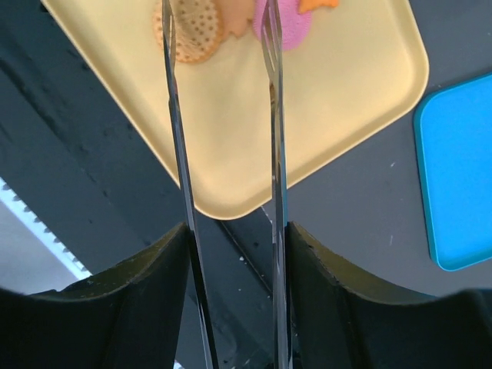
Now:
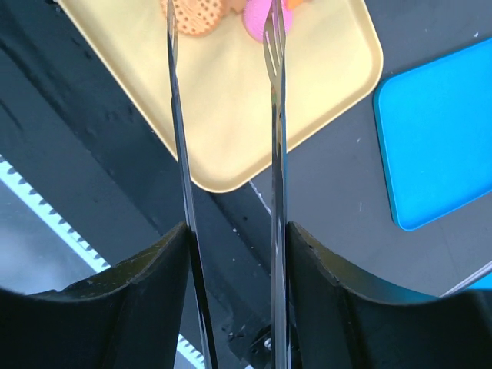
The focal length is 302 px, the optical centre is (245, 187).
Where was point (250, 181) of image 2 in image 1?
[262, 207]
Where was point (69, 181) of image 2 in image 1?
[63, 200]
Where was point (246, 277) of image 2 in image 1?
[253, 309]
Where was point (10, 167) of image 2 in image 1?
[4, 183]
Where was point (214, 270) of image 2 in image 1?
[218, 299]
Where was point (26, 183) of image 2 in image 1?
[20, 200]
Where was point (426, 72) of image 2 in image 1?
[485, 85]
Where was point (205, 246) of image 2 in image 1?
[208, 274]
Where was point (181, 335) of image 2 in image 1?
[179, 363]
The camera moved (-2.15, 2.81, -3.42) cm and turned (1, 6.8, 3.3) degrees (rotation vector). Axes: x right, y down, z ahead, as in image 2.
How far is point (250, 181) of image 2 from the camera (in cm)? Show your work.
Same point in image 1: (262, 207)
Lens distortion: small
Without the rotation = (262, 207) rotated by (-1, -6.8, -3.3) degrees = (227, 212)
Parallax in y = 212 − 181 = 31 px
Pixels from centre = 212 − 187 = 25 px
Depth = (focal length × move down − pixels from centre × move ahead) / parallax = (302 × 2.81 − 25 × (-3.42)) / 31 = (848.62 − (-85.5)) / 31 = 934.12 / 31 = 30.1 cm
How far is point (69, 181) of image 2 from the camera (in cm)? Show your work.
Same point in image 1: (63, 200)
Lens distortion: small
Without the rotation = (63, 200) rotated by (-1, -6.8, -3.3) degrees = (11, 219)
Parallax in x = 11 − 69 = -58 px
Pixels from centre = 11 − 245 = -234 px
Depth = (focal length × move right − pixels from centre × move ahead) / parallax = (302 × (-2.15) − (-234) × (-3.42)) / (-58) = (-649.3 − 800.28) / (-58) = -1449.58 / (-58) = 25.0 cm
